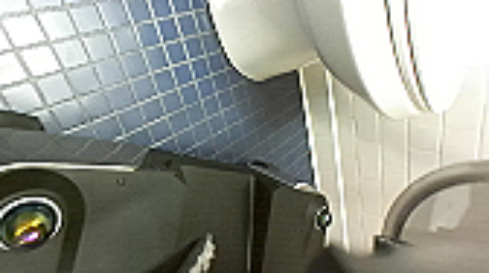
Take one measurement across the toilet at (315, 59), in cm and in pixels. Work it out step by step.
Actual size ≈ 49.0 cm
Endpoints: (231, 59), (464, 59)
Size in pixels = 464 - 231 = 233 px
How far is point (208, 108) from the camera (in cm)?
69.2
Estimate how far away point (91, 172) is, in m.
0.28
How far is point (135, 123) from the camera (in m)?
0.57
